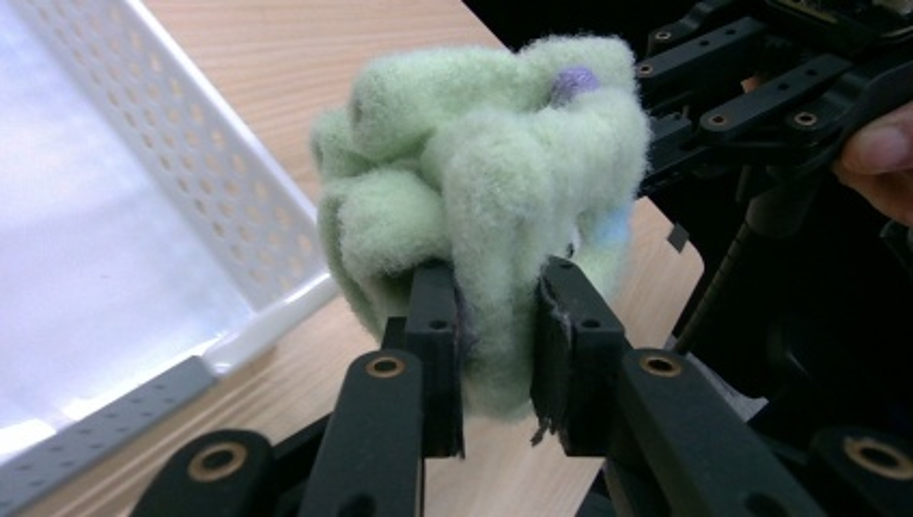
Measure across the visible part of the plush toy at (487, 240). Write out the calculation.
True size ≈ 7.8 cm
Opposite edges: (476, 48), (498, 416)
Size in the image = sqrt((498 - 476)^2 + (416 - 48)^2) = 369 px
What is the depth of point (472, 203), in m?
0.08
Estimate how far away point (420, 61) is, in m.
0.10
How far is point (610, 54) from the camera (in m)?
0.11
